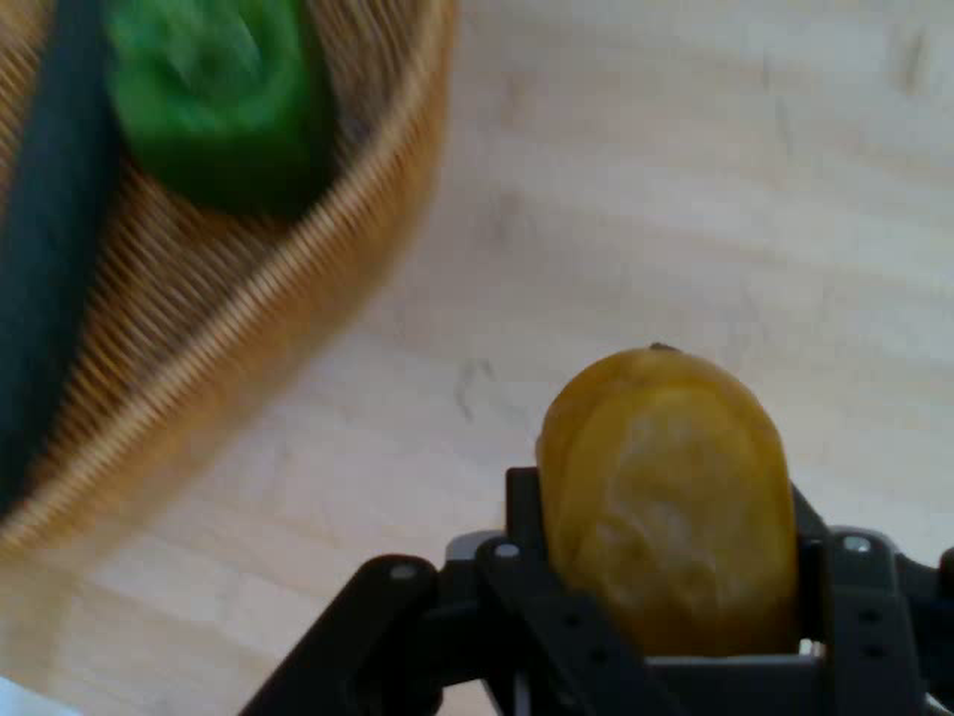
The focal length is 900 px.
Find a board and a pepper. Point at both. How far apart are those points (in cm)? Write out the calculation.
Board: pixel (717, 196), depth: about 33.6 cm
Pepper: pixel (224, 97), depth: about 29.4 cm
Difference in the image plane: about 17.3 cm
Depth difference = 33.6 - 29.4 = 4.2 cm
Straight-line distance = sqrt(difference in the image plane^2 + depth difference^2) = sqrt(17.3^2 + 4.2^2) = 17.8 cm
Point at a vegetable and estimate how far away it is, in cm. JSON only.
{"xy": [670, 500], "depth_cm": 13.9}
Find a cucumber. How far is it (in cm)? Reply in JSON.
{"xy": [52, 224], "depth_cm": 30.9}
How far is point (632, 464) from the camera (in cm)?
14.1
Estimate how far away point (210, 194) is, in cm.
33.1
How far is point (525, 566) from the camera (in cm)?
12.9
